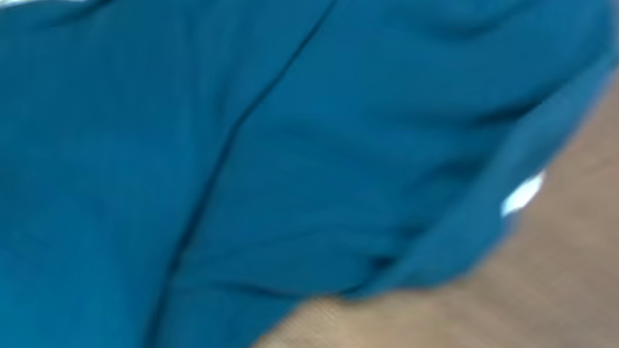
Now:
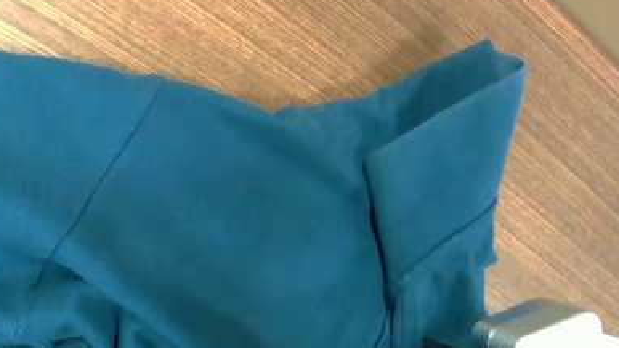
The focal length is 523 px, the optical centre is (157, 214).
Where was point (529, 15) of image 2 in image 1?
out of view
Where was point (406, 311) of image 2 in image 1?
out of view
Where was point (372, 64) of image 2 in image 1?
out of view
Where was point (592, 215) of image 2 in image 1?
out of view
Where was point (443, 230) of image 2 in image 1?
out of view
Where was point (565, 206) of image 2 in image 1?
out of view
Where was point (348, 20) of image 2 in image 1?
out of view
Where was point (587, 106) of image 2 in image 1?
out of view
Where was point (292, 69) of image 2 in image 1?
out of view
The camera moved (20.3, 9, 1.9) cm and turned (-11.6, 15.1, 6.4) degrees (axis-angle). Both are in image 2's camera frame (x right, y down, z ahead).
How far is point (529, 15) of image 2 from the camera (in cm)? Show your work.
Match in image 1: out of view, so can't triangulate
Estimated depth ≈ 36.8 cm
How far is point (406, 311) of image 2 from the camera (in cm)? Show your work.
Match in image 1: out of view, so can't triangulate
Estimated depth ≈ 30.2 cm
